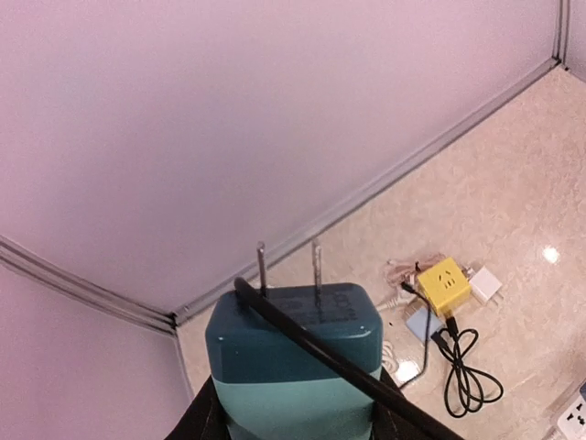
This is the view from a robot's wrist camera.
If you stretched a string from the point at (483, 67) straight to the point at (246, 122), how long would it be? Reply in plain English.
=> Close to 0.488 m.
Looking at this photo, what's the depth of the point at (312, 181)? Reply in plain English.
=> 0.563 m or so.
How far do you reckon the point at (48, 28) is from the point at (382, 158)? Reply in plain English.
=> It comes to 0.571 m.
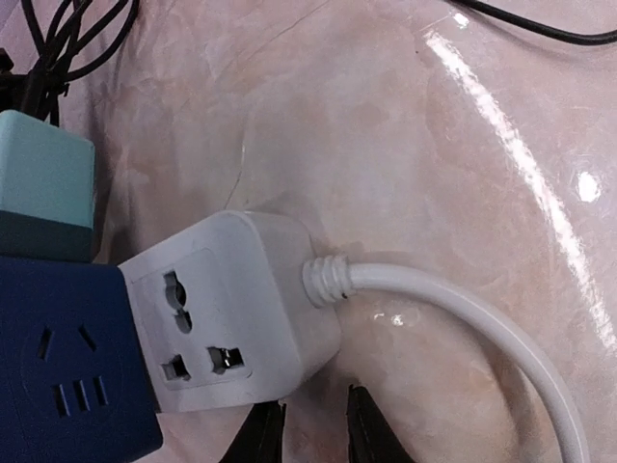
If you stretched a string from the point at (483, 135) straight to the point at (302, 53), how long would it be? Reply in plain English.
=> Close to 0.067 m.
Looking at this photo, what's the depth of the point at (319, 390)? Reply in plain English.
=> 0.103 m or so.
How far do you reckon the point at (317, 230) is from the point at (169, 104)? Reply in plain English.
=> It comes to 0.086 m.
